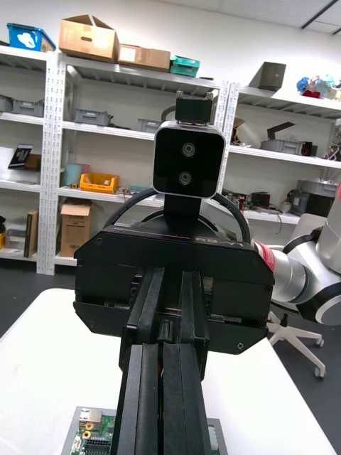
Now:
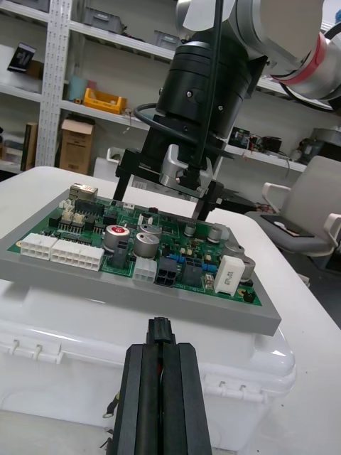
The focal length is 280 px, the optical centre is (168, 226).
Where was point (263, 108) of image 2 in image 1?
[247, 168]
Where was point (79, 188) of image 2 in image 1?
[86, 420]
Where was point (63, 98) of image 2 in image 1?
[60, 185]
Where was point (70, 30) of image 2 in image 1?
[63, 129]
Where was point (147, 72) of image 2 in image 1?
[135, 151]
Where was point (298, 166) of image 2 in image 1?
[289, 219]
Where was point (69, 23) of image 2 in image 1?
[61, 123]
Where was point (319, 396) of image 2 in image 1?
out of view
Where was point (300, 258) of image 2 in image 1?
hidden
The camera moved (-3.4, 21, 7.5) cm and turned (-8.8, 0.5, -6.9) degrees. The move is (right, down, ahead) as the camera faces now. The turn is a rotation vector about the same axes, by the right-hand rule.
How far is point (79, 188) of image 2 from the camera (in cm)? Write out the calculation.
Same point in image 1: (86, 420)
Lens distortion: small
With the camera's turn undone = (86, 420) rotated by (8.8, -0.5, 6.9) degrees = (72, 353)
Parallax in y = 353 - 188 = 165 px
Pixels from centre = 353 - 226 = 127 px
Depth = (focal length · move down - pixels from centre · move ahead) / parallax = (280 · 21 - 127 · 7.5) / 165 = (5880 - 952.5) / 165 = 4927.5 / 165 = 29.9 cm
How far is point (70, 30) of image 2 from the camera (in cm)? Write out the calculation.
Same point in image 1: (63, 129)
Lens distortion: small
With the camera's turn undone = (63, 129) rotated by (8.8, -0.5, 6.9) degrees = (69, 64)
Parallax in y = 64 - 30 = 34 px
Pixels from centre = 64 - 226 = -162 px
Depth = (focal length · move down - pixels from centre · move ahead) / parallax = (280 · 21 - (-162) · 7.5) / 34 = (5880 - (-1215)) / 34 = 7095 / 34 = 208.7 cm
